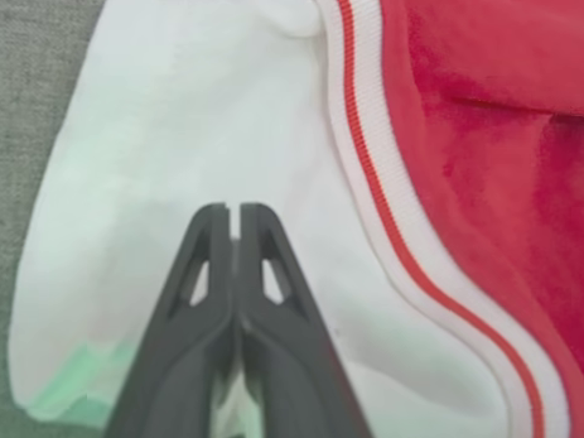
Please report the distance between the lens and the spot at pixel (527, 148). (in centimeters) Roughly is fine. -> approx. 16 cm
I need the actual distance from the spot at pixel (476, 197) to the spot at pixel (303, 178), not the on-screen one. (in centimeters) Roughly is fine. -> approx. 5 cm
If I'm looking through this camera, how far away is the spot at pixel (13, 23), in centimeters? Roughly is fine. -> approx. 13 cm
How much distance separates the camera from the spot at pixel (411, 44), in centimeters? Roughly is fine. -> approx. 15 cm
